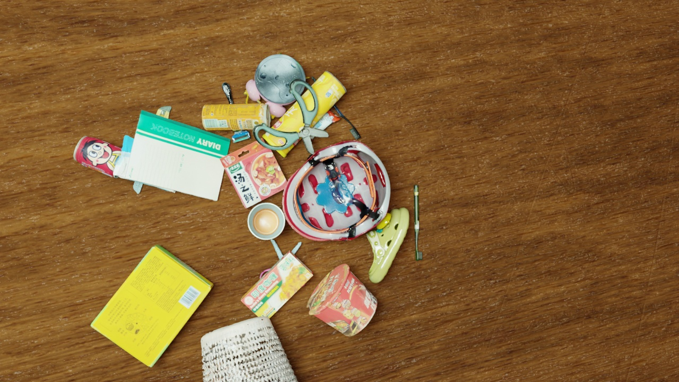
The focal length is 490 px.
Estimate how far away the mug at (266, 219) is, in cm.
108.2
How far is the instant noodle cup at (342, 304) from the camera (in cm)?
109.4
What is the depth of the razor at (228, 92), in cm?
113.9
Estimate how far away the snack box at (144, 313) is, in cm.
105.8
